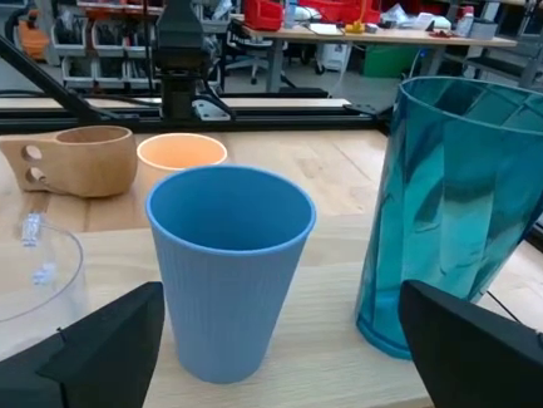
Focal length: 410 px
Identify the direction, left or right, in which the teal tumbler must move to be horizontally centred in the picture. left
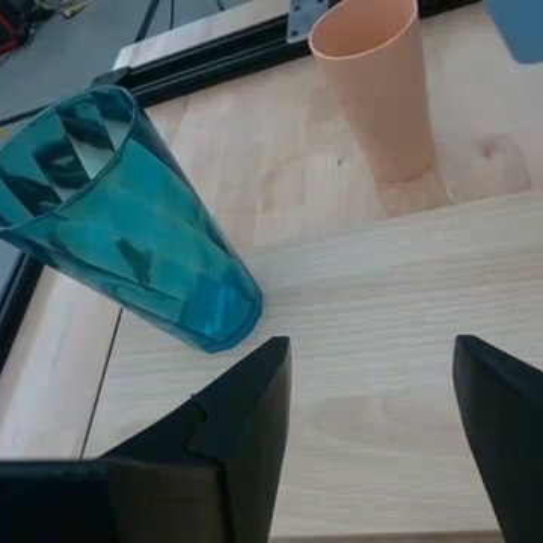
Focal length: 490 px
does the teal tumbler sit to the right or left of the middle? left
